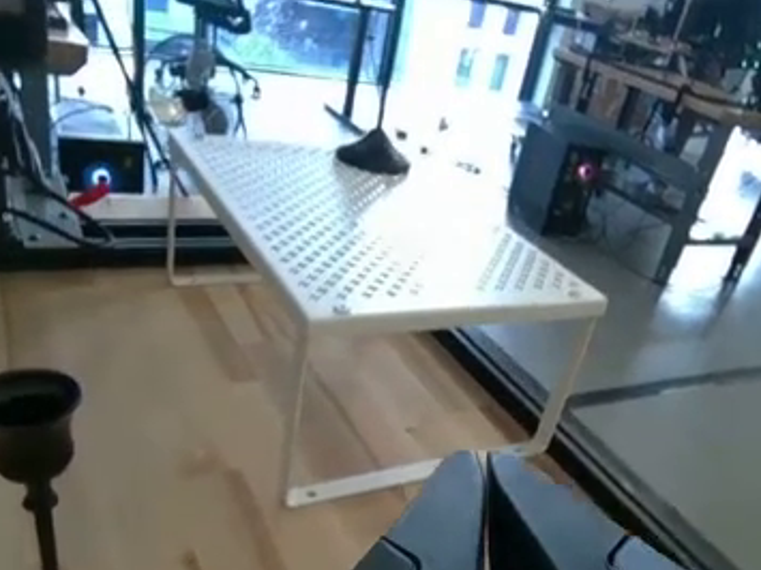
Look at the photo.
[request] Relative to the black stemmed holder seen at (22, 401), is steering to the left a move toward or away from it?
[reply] toward
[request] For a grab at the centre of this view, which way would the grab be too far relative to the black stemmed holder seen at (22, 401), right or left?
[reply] right
